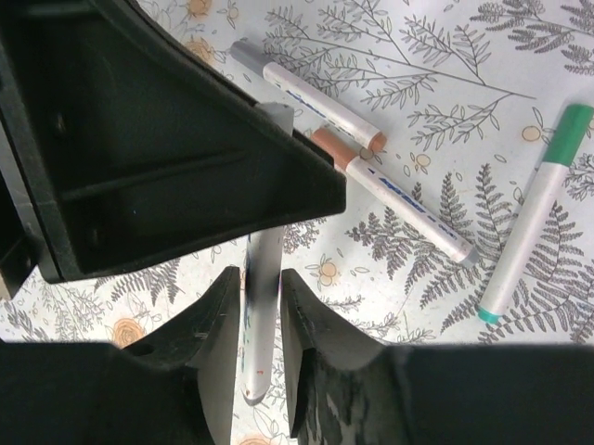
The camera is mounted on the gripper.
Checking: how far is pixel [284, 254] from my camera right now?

28cm

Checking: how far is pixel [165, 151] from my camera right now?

10cm

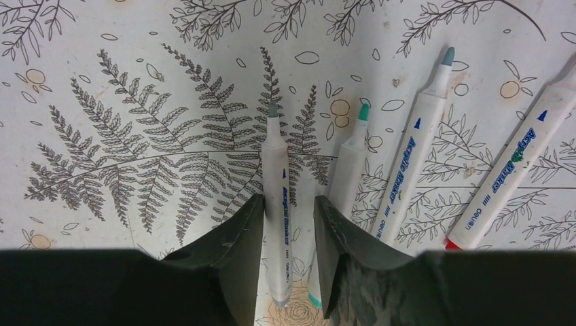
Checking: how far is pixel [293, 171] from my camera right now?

15cm

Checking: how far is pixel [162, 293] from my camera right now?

4cm

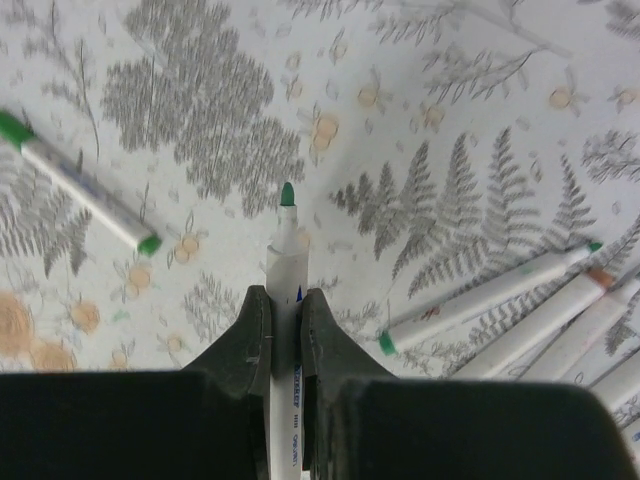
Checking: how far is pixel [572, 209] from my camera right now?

21cm

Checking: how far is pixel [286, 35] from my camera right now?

22cm

